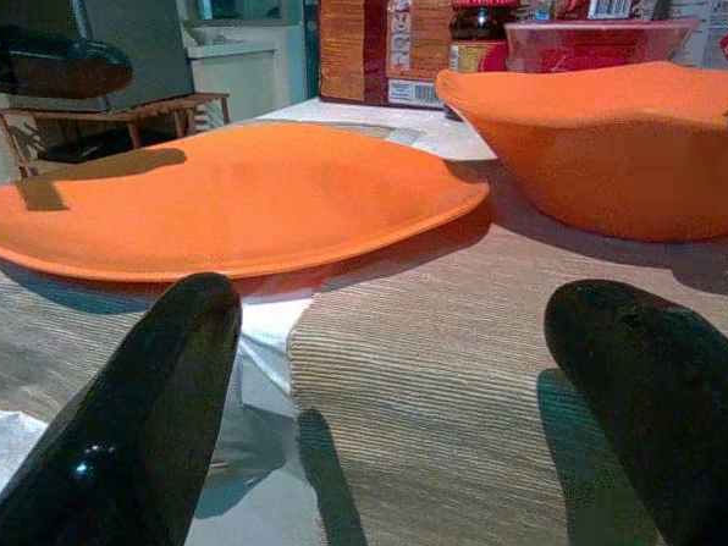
Question: Can you tell me whether the plate at <227, 200> or the bowl at <605, 141> is closer to the camera?
Answer: the bowl

Question: Could you check which is nearer to the camera, point <672, 490> or point <32, 66>?
Answer: point <672, 490>

Question: Estimate the camera's range to point <191, 351>.
Answer: around 7.6 cm

Question: Range to point <495, 137>?
Answer: around 20.0 cm

Question: Farther one, point <424, 343> or point <18, 242>?
Answer: point <18, 242>

